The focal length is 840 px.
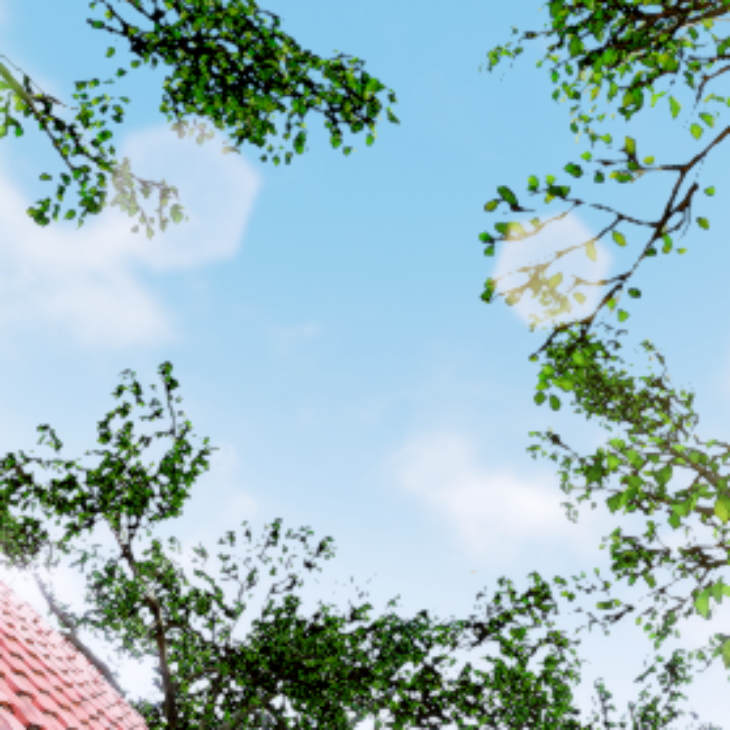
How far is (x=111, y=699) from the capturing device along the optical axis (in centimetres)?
1380

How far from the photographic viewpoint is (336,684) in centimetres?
2107

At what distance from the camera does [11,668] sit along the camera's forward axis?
7771mm

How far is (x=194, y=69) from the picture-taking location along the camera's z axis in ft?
39.4

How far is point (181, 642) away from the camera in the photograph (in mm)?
18287

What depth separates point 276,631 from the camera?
22204 mm

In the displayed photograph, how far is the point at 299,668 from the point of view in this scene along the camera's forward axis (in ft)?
69.6
